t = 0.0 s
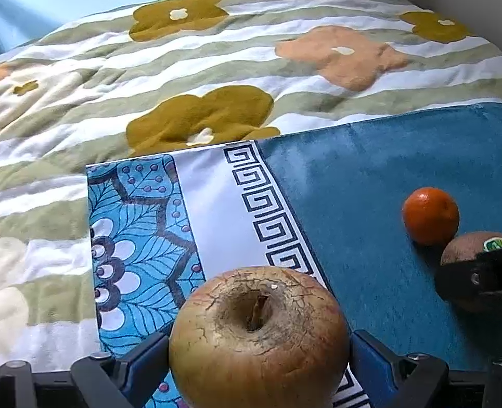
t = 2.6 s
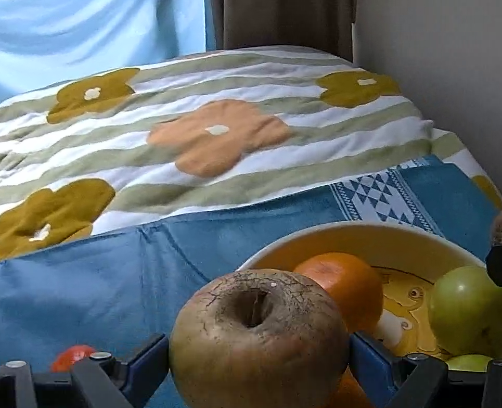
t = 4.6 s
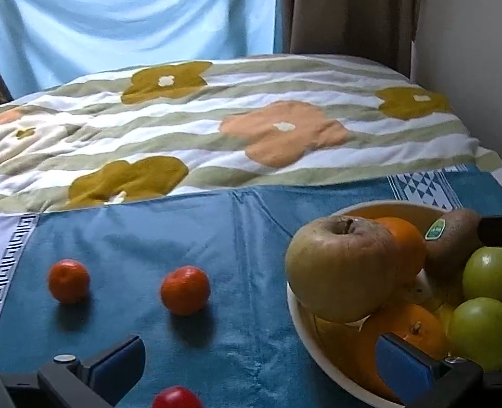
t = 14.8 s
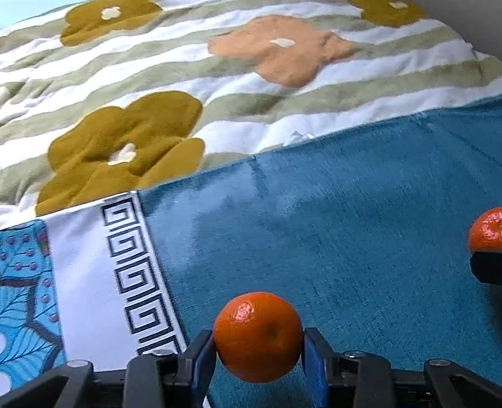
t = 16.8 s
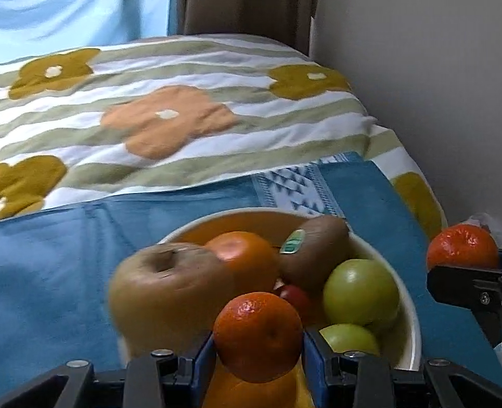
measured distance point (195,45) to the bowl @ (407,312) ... 107.1 cm
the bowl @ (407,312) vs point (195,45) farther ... Point (195,45)
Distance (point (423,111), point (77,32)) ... 127.1 cm
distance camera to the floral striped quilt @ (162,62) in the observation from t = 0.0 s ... 80.3 cm
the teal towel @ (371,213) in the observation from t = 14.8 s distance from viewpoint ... 23.7 cm
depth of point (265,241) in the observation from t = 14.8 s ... 22.3 cm
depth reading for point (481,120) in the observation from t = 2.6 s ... 84.8 cm
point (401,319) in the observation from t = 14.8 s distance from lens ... 19.1 cm
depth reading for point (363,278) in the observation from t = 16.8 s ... 24.7 cm
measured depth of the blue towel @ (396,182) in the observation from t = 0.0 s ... 26.8 cm
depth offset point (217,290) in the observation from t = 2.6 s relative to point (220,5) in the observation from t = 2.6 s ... -114.6 cm
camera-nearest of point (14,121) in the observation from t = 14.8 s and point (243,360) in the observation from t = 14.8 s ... Point (243,360) in the observation from t = 14.8 s
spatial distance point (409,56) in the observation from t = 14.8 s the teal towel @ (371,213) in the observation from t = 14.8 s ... 66.0 cm
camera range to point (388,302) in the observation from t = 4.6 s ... 23.0 cm
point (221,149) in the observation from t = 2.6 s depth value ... 76.0 cm
